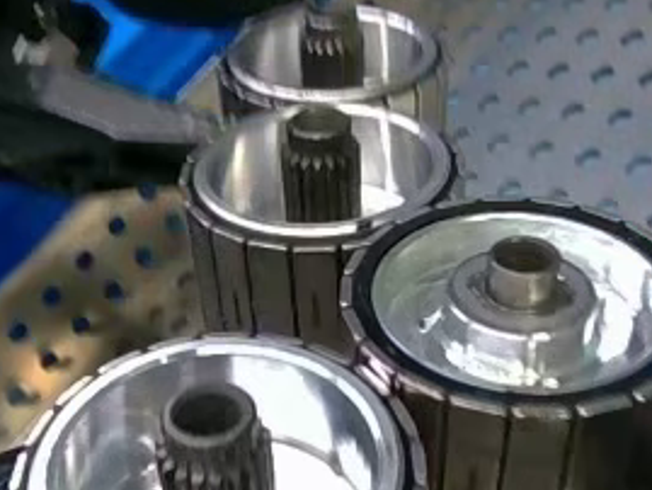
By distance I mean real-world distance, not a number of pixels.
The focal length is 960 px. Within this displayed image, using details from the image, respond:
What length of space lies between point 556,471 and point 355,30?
95 millimetres

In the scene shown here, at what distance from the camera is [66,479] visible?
0.287 feet

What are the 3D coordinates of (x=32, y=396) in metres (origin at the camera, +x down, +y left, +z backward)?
(0.045, 0.087, -0.274)

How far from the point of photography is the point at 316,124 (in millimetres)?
136

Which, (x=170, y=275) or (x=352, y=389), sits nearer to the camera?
(x=352, y=389)

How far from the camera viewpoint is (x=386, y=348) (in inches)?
4.12

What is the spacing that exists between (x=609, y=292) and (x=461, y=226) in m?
0.02

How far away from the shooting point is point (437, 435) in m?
0.10

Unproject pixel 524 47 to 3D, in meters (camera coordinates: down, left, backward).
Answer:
(-0.057, -0.058, -0.297)

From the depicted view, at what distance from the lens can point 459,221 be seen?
12.1 cm

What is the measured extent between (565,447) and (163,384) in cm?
4.1

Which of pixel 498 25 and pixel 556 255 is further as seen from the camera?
pixel 498 25

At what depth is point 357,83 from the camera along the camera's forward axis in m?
0.17

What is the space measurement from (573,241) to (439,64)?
67 mm

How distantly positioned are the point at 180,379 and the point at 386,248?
0.113ft

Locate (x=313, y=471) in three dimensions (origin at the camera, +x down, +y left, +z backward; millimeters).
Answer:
(22, 1, -91)

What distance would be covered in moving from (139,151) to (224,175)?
2.8 centimetres

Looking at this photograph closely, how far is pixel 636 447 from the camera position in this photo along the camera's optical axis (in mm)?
98

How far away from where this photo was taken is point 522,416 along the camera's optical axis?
0.307ft

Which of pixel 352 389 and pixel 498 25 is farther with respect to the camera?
pixel 498 25

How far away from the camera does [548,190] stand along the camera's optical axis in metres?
0.25
